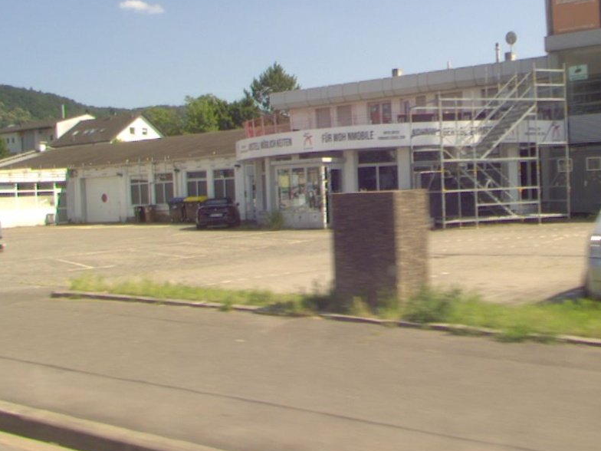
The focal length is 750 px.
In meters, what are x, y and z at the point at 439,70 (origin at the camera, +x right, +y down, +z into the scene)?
(6.60, -7.03, 35.02)

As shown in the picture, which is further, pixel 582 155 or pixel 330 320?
pixel 582 155

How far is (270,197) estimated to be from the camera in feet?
110

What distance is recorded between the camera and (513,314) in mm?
7130

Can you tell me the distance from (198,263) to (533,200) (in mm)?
17870

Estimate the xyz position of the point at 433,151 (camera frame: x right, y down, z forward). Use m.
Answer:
(4.99, -2.66, 27.67)

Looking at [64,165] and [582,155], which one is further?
[64,165]

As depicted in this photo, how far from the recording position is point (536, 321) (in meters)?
6.74

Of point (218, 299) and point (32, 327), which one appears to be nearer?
point (32, 327)

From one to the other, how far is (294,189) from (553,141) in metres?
10.5

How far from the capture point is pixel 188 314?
8.18 metres

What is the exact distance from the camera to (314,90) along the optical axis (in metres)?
39.7

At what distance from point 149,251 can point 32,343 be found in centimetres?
1442

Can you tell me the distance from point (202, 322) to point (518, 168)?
80.0ft

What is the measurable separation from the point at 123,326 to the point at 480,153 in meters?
20.2

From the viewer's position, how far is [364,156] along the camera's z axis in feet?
99.5

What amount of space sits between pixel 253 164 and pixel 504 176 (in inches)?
575

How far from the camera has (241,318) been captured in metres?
7.79

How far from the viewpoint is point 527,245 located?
60.5 feet

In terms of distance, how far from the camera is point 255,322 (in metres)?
7.49

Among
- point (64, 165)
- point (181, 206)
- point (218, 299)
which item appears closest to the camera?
point (218, 299)

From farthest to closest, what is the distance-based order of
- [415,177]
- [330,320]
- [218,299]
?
[415,177] > [218,299] > [330,320]

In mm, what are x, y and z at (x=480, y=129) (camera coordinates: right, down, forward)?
(6499, -3344, 26562)
